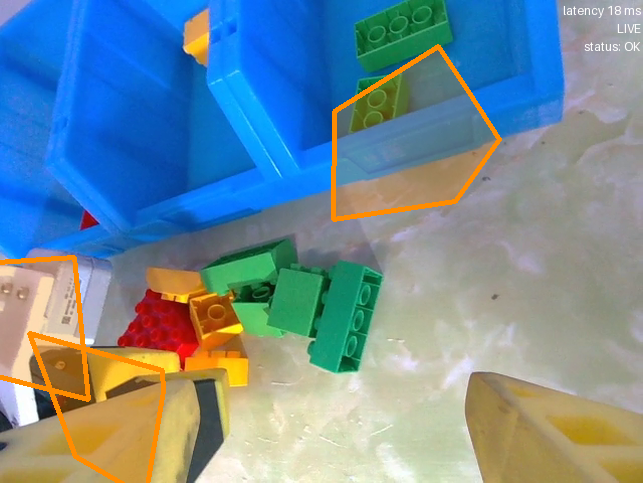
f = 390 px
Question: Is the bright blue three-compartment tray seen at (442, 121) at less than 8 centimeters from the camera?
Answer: nope

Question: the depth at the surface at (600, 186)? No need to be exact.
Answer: Estimated at 21 centimeters.

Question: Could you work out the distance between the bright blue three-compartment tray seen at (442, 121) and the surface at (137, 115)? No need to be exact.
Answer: I'd say 26 centimeters.

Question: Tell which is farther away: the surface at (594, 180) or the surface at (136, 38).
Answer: The surface at (136, 38) is farther.

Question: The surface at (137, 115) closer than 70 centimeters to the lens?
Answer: yep

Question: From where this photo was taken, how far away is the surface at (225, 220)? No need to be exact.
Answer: About 30 centimeters from the camera.

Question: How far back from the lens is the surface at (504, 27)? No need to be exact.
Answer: It's about 24 centimeters away.

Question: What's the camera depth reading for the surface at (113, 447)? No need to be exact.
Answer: Estimated at 6 centimeters.

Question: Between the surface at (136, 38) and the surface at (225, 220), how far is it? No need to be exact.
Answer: It's about 19 centimeters.

